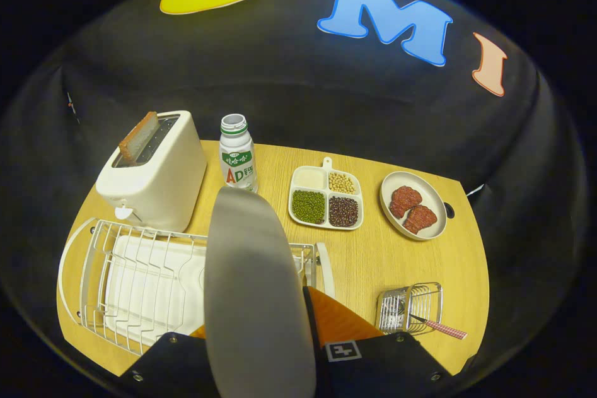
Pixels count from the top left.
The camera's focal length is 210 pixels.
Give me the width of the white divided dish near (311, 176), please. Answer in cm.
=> 15.8 cm.
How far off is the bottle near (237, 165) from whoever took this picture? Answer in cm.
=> 30.8 cm.
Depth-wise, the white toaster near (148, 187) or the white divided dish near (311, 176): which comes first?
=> The white toaster.
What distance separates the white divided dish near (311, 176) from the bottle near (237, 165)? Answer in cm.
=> 19.4 cm.
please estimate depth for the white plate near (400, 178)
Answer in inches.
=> 19.0 in.
